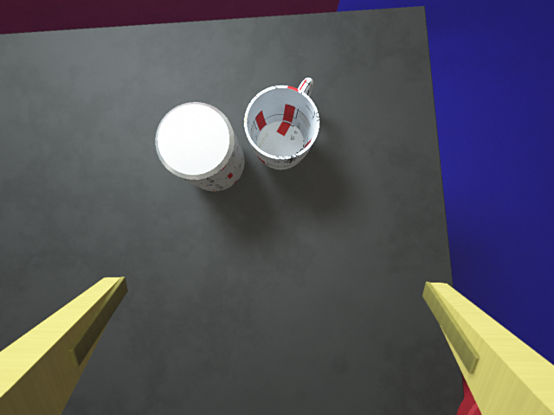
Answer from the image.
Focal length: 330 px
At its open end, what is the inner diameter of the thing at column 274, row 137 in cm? About 6.9 centimeters
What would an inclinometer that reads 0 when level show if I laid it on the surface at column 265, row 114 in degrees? About 86 deg
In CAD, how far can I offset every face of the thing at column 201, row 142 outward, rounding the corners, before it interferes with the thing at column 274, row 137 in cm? About 1.1 centimeters
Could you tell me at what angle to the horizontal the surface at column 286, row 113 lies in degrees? About 85 deg
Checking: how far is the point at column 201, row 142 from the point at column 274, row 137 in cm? About 12.7 centimeters
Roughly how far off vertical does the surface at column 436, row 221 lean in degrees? About 90 deg
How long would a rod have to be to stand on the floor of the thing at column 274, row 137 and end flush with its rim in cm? About 8.8 centimeters
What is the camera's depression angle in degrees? About 87 deg
